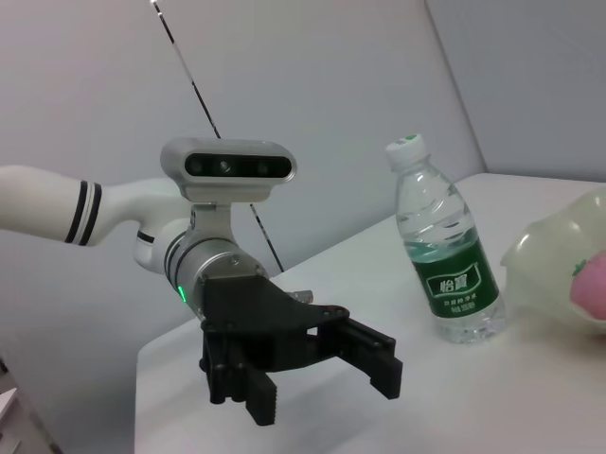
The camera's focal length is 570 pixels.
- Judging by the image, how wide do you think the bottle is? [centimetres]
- ~5.7 cm.
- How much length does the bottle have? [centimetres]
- ~18.0 cm.
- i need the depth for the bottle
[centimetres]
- ~45.7 cm.
